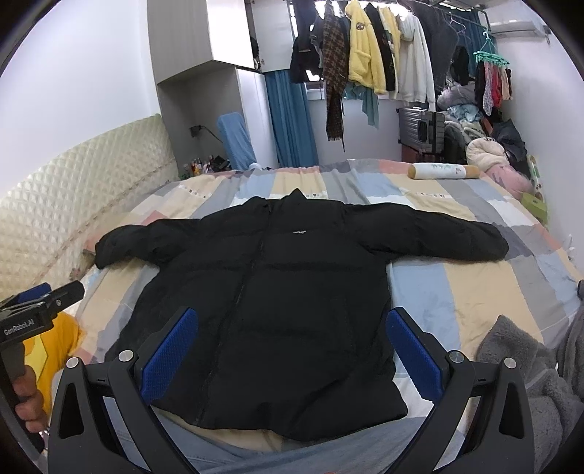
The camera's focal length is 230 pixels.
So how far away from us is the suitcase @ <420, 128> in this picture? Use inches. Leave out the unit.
58.1

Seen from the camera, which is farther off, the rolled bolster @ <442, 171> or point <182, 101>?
point <182, 101>

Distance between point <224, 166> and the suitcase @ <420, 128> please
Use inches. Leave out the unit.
63.6

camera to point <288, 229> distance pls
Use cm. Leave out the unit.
59.1

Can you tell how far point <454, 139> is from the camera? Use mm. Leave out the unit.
1383

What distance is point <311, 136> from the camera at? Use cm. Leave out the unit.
212.9

